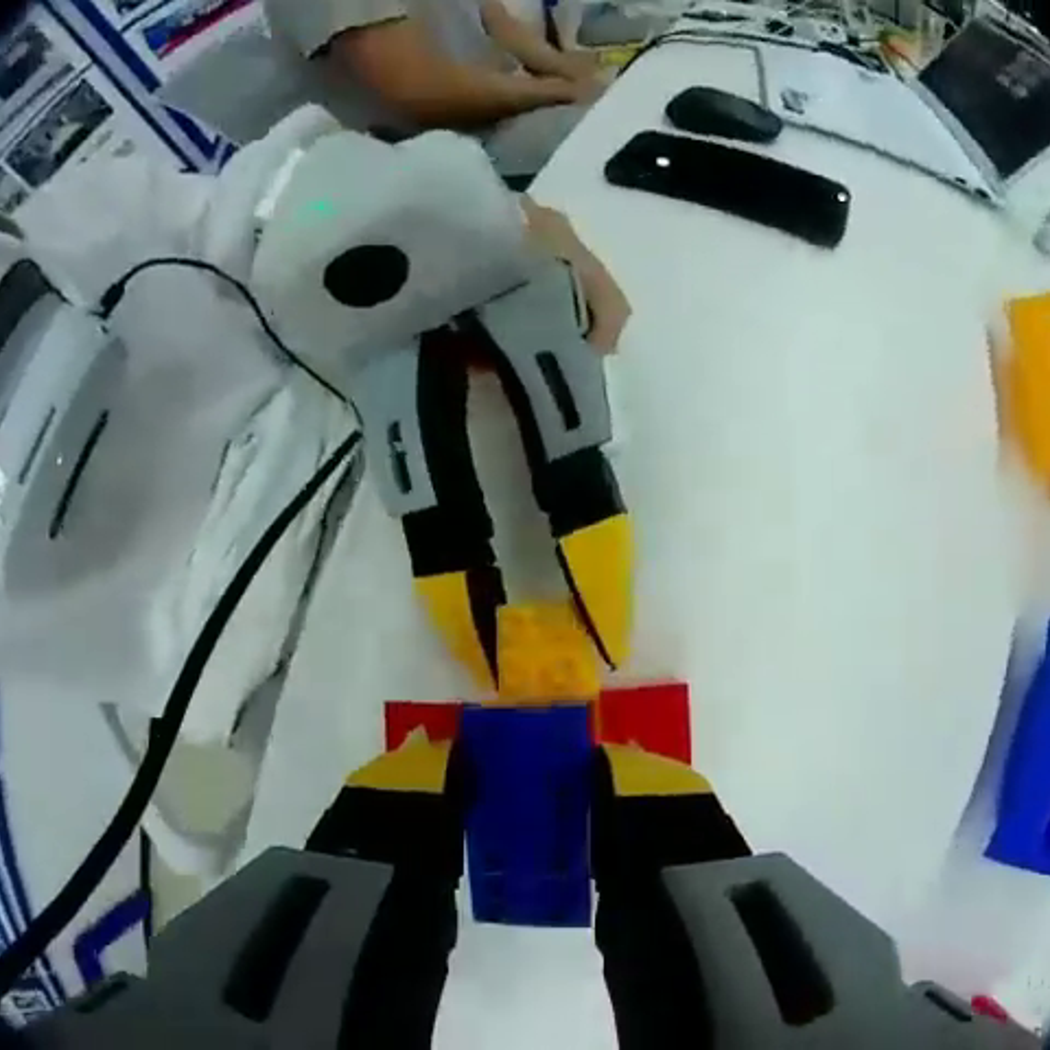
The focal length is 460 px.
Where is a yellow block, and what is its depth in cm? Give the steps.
Pixel: (547, 661)
Edge pixels: (500, 653), (594, 650)
Size in pixels = √((594 - 500)² + (653 - 650)²) = 94 px
Actual size ≈ 3.1 cm
Distance from the camera = focal length × actual size / size in pixels = 460 × 3.1 / 94 = 15.2 cm
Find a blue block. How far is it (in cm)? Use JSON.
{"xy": [528, 755], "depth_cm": 10.0}
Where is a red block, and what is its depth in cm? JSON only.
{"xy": [650, 716], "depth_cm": 14.1}
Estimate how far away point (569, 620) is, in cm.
14.7
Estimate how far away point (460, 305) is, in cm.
13.4
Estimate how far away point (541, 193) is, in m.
0.268
